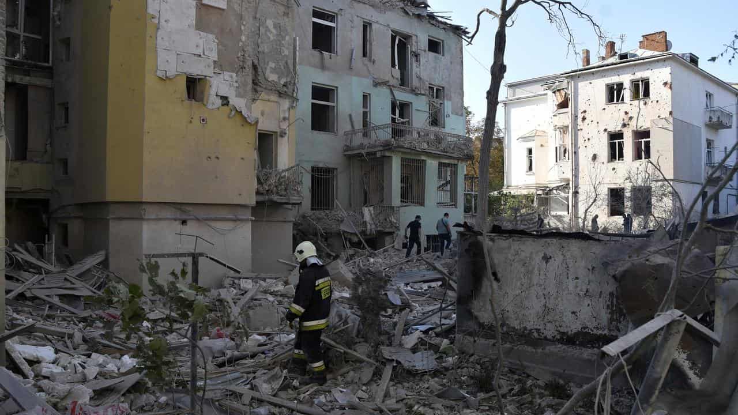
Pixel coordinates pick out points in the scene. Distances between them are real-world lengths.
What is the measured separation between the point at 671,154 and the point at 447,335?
28529mm

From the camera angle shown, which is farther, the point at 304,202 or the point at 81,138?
the point at 304,202

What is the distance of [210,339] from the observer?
30.2ft

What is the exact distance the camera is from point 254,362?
316 inches

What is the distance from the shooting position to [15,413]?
5.32 meters

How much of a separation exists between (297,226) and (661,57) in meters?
22.5

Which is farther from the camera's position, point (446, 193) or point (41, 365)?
point (446, 193)

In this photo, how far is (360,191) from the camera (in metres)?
27.0

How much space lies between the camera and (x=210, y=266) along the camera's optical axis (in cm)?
1587

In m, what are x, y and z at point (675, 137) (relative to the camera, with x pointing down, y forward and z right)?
(-3.95, 32.47, 17.28)

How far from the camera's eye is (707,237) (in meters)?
6.64

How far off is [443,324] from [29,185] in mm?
13695

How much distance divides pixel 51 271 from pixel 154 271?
34.1 ft

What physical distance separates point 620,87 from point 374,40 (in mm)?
15754

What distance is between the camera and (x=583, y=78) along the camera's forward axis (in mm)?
34750

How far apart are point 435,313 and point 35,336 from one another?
21.0 feet

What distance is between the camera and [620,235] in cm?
856

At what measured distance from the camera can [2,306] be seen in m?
6.92

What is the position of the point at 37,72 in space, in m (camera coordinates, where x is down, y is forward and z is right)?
(-4.05, 17.25, -9.94)

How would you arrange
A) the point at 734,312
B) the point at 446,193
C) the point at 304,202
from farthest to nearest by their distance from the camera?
the point at 446,193 > the point at 304,202 > the point at 734,312

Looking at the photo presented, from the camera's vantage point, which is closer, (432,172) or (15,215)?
(15,215)

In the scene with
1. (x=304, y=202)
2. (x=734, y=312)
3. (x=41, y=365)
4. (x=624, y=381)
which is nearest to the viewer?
(x=734, y=312)

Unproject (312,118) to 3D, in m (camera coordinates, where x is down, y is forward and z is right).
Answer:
(-4.20, 27.14, -2.65)
